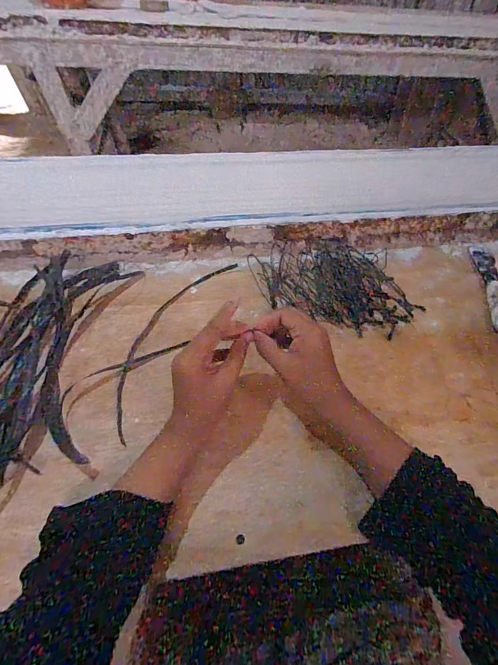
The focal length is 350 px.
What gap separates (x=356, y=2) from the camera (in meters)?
1.65

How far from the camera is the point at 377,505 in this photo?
1.230ft

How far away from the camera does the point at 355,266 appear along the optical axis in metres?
0.53

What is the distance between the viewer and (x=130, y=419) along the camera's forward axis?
1.403 feet

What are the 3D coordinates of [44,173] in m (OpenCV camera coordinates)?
(-0.379, -0.306, 0.642)

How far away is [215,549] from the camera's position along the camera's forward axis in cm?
37.6

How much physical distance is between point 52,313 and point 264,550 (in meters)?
0.38

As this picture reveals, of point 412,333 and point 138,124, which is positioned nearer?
point 412,333

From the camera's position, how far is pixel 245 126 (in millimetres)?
2179

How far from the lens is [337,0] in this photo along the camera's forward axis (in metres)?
1.63

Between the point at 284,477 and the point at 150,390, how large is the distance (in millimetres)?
184

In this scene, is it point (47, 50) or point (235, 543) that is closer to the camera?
point (235, 543)

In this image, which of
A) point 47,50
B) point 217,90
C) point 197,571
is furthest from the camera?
point 217,90

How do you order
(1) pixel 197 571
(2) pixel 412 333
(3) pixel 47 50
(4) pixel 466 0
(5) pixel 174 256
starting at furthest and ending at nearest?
(4) pixel 466 0 → (3) pixel 47 50 → (5) pixel 174 256 → (2) pixel 412 333 → (1) pixel 197 571

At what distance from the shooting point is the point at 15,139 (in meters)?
2.10

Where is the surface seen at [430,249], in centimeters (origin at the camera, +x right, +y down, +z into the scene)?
(31.7, -14.8, 55.5)

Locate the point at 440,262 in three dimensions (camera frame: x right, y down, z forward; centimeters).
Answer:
(32.2, -12.1, 53.9)

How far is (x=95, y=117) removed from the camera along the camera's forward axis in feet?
4.08

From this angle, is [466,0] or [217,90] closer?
[466,0]

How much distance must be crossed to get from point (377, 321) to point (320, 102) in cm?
223.4

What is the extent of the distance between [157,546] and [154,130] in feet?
7.89

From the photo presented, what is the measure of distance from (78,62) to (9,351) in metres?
1.15

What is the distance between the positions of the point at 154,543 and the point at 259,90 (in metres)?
2.47
